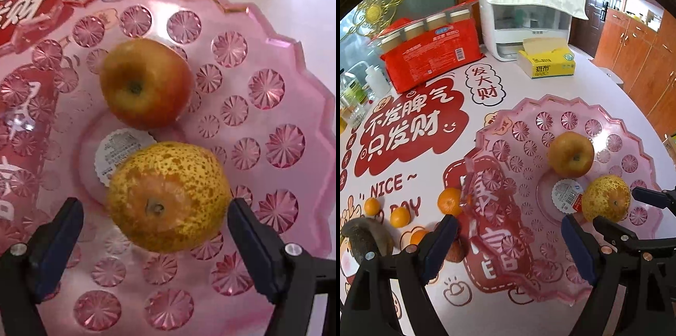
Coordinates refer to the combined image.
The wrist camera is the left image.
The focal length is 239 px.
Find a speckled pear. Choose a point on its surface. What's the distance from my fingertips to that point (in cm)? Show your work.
Where the fingertips would meet: pixel (156, 202), depth: about 12.9 cm
Speckled pear: pixel (170, 194), depth: about 11.3 cm
Forward = object depth - fingertip depth = 11.3 - 12.9 = -1.6 cm
Right of the fingertips: about 0.6 cm
Down from the fingertips: about -0.8 cm
Total distance = sqrt(forward^2 + right^2 + down^2) = sqrt((-1.6)^2 + 0.6^2 + (-0.8)^2) = 1.9 cm
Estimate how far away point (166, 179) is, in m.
0.115
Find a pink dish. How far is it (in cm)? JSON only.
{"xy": [303, 111], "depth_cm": 12.9}
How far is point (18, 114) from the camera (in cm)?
18.0
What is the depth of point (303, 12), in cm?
23.1
